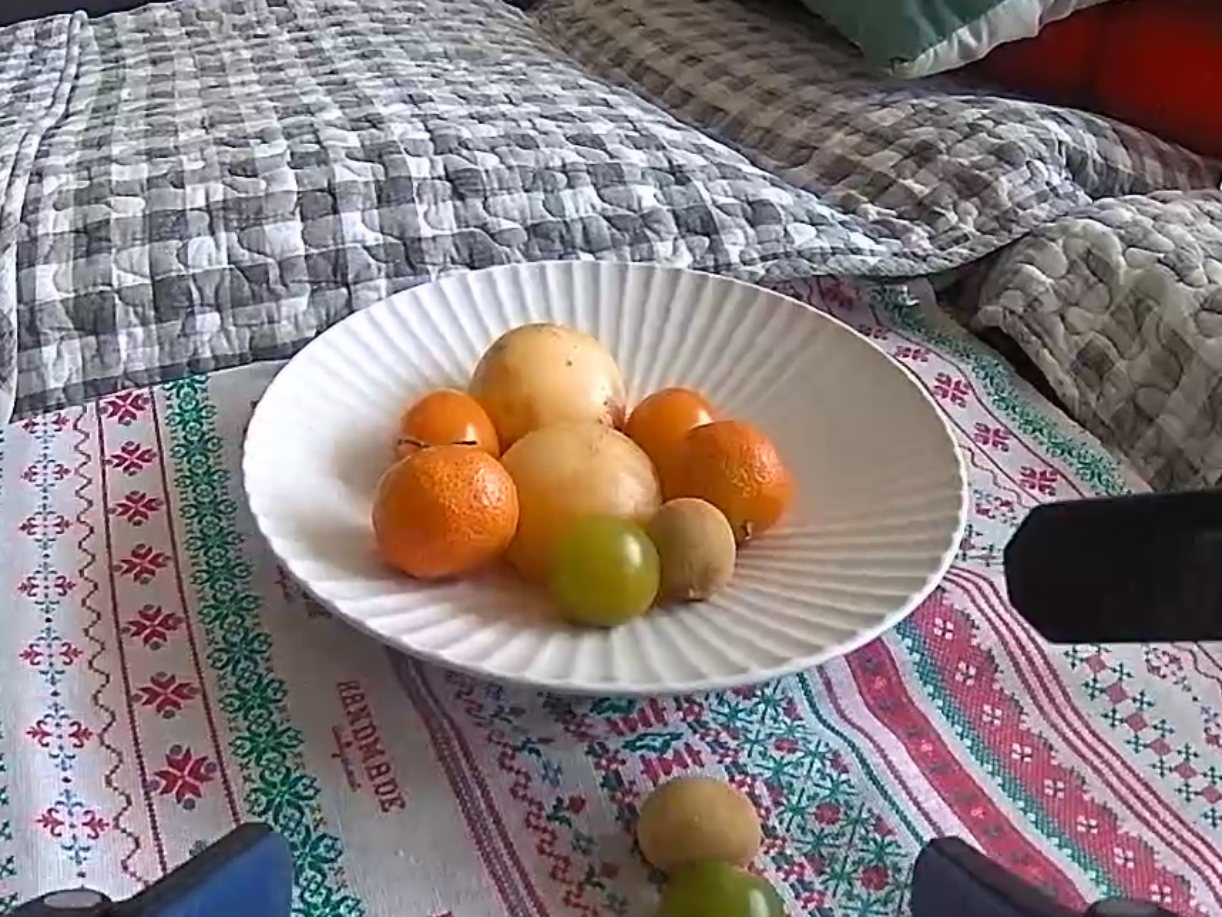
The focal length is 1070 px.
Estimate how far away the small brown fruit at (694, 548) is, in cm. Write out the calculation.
Real span ≈ 2.7 cm
Edges: (686, 498), (702, 599)
Apparent span = sqrt((702 - 686)^2 + (599 - 498)^2) = 102 px
Distance from the camera = focal length * real span / apparent span = 1070 * 2.7 / 102 = 28.3 cm
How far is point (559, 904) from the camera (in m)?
0.24
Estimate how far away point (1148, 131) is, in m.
0.55
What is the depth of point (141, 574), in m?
0.31
